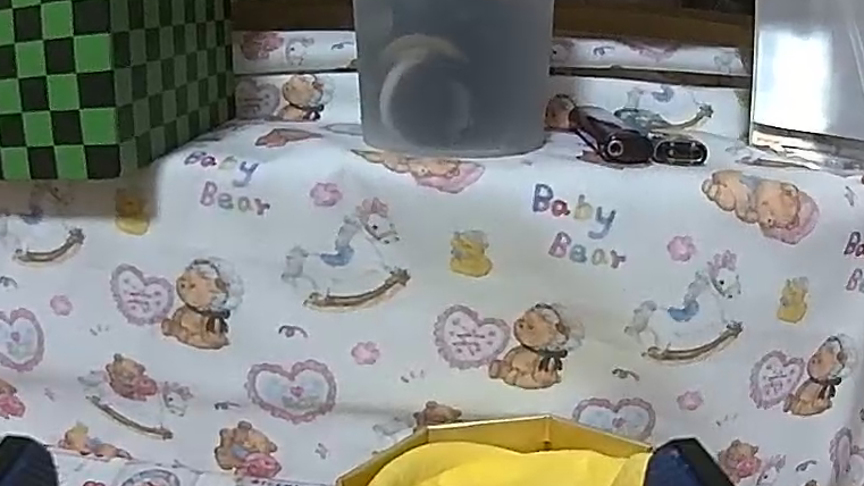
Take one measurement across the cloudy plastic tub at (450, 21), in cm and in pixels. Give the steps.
Real span: about 7.9 cm
Edges: (353, 19), (553, 19)
Span in the image = 553 - 353 = 200 px
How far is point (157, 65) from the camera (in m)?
0.260
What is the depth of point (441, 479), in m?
0.250
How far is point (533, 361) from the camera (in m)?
0.262
